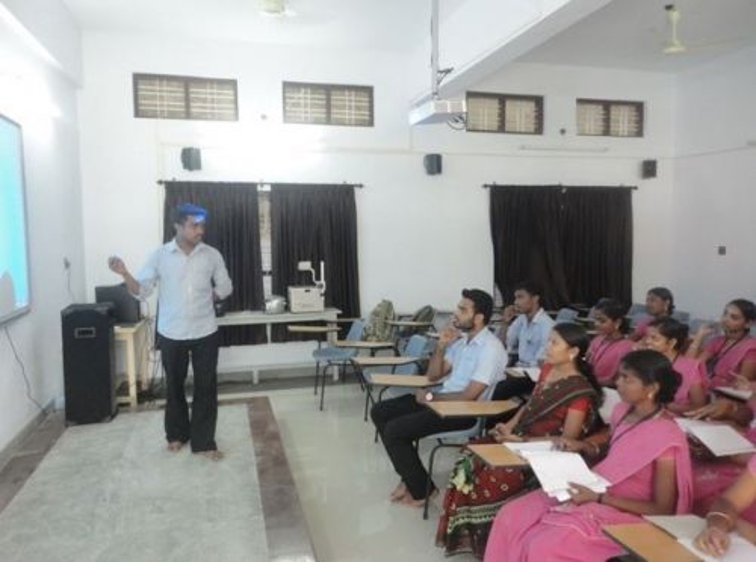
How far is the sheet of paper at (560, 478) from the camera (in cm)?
213.8
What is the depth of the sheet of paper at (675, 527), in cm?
183.9
